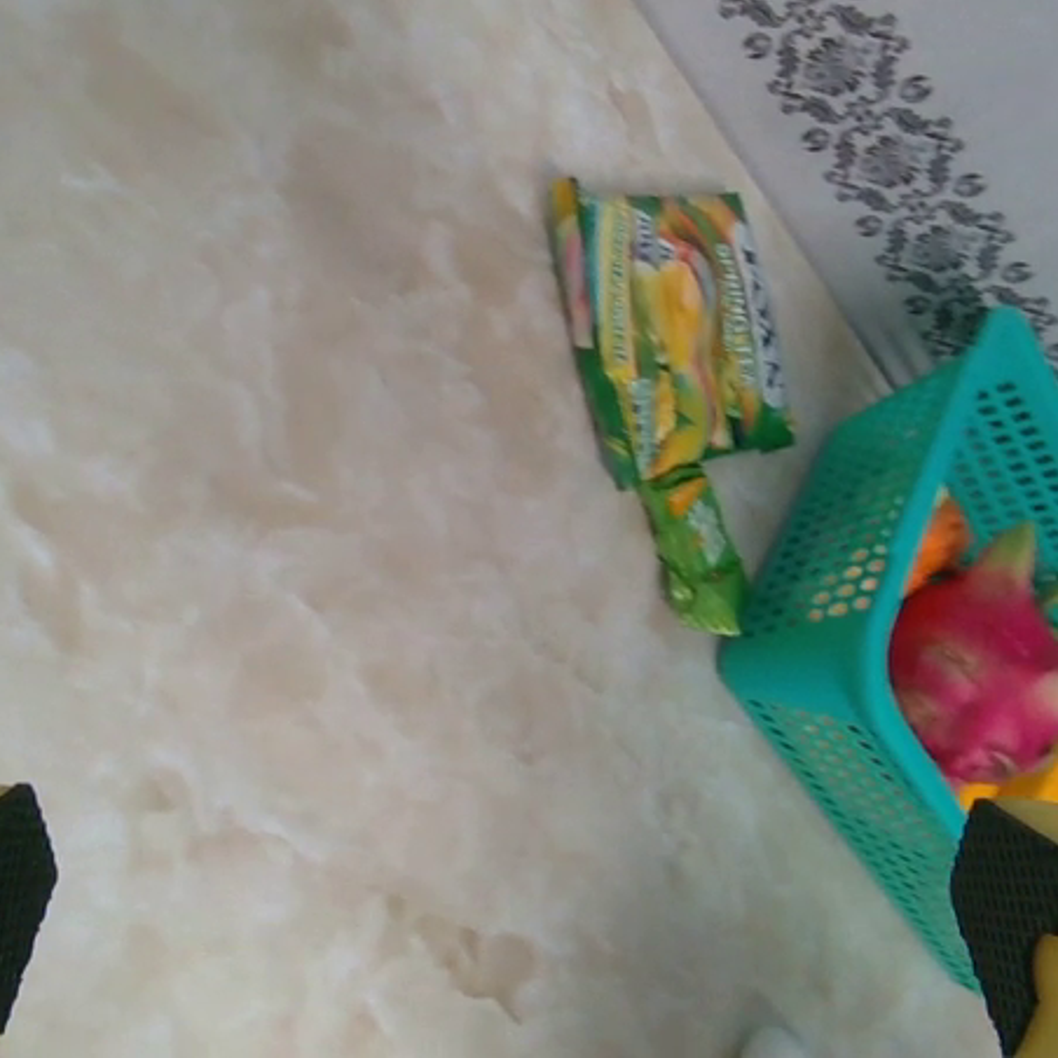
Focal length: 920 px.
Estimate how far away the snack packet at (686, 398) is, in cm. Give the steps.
True size ≈ 20.7 cm
Edges: (642, 194), (738, 633)
Size in the image = √((738 - 642)² + (633 - 194)²) = 449 px
Distance from the camera = focal length × true size / size in the image = 920 × 20.7 / 449 = 42.4 cm
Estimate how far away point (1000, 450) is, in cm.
51.7
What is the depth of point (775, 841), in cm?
45.6
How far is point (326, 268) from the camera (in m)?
0.341
